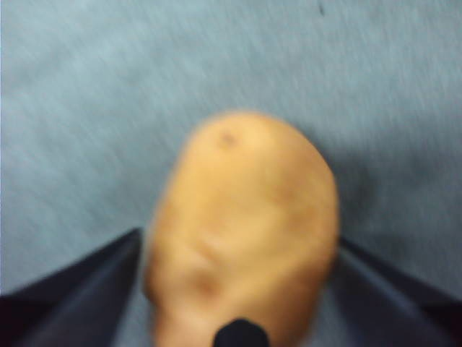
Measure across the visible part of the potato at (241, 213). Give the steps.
Physical size ≈ 6.6 cm
Edges: (241, 111), (241, 317)
Apparent size = 317 − 111 = 206 px
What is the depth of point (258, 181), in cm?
9.6
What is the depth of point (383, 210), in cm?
14.2
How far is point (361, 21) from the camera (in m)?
0.158
